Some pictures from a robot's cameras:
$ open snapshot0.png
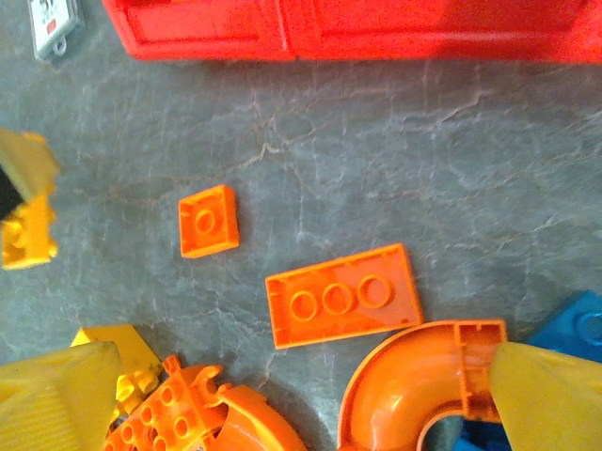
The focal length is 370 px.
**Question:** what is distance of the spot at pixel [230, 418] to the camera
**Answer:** Around 6.7 inches

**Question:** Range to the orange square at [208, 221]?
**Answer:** Around 7.8 inches

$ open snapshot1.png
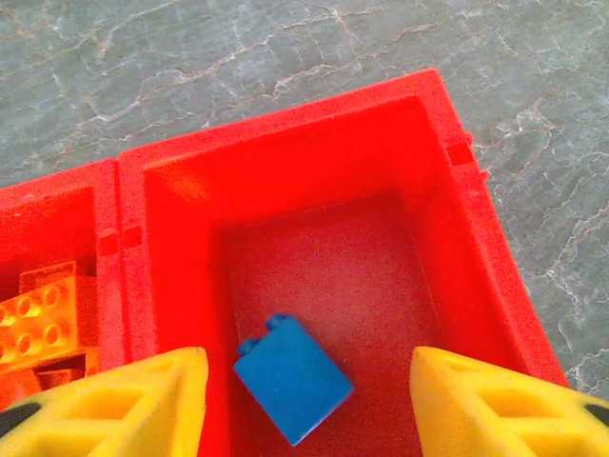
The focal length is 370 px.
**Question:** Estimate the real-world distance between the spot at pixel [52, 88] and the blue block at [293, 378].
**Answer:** Around 10.2 inches

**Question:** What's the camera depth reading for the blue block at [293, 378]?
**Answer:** Around 5.7 inches

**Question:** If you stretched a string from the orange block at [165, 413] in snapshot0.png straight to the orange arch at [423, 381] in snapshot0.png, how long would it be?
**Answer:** Around 4.8 inches

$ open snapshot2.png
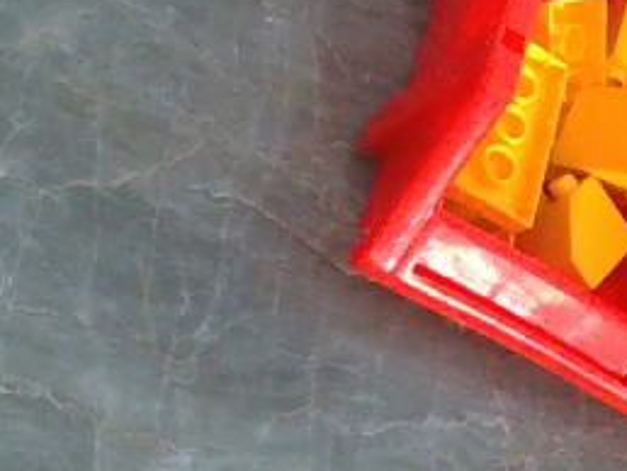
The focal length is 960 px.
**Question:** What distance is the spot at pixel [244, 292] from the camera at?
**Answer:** Around 11.3 inches

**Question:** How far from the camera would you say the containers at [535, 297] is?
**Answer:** Around 11.3 inches

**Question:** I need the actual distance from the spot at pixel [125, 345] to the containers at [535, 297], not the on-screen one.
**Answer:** Around 4.8 inches

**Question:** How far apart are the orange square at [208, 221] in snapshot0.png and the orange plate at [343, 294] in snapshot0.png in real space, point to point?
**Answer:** Around 3.4 inches

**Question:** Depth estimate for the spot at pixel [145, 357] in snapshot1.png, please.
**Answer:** Around 4.4 inches

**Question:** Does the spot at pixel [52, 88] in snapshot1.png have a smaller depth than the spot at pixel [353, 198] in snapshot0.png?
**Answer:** No

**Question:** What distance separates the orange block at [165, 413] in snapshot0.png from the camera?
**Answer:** Around 6.9 inches

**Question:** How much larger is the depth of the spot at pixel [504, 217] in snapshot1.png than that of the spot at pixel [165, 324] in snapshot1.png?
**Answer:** Around 2.7 inches

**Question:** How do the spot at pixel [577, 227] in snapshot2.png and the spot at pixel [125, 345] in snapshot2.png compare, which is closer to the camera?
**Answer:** The spot at pixel [125, 345] in snapshot2.png

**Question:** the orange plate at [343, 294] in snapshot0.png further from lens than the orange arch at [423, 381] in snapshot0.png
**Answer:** Yes

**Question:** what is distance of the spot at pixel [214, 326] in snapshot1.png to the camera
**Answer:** Around 6.3 inches

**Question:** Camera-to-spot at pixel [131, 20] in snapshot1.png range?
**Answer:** Around 10.6 inches

